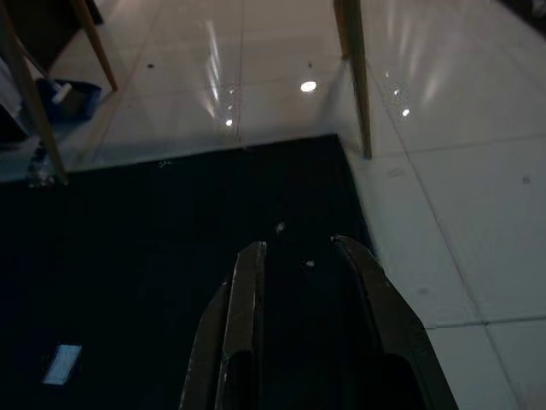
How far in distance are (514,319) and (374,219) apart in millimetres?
373

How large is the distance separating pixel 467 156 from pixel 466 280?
16.50 inches

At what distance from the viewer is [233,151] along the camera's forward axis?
1.192m

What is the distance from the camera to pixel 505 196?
0.936 m

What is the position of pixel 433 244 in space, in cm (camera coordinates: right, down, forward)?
(40.5, 10.3, 87.1)

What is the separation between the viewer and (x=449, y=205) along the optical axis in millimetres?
940

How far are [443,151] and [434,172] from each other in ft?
0.318

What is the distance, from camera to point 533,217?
888 mm

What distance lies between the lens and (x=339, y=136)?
1.176m

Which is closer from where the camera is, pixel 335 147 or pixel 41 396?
pixel 41 396

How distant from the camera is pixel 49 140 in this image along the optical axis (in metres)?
1.082

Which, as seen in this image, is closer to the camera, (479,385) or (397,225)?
(479,385)

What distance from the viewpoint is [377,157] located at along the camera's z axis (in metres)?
1.085

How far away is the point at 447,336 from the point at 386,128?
0.690m

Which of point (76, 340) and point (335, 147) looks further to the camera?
point (335, 147)

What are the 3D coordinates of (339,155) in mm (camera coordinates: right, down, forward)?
(213, -155, 1115)

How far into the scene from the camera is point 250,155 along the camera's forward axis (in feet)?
3.827

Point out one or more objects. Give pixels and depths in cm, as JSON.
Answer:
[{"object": "white paper slip", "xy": [61, 363], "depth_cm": 80.2}]
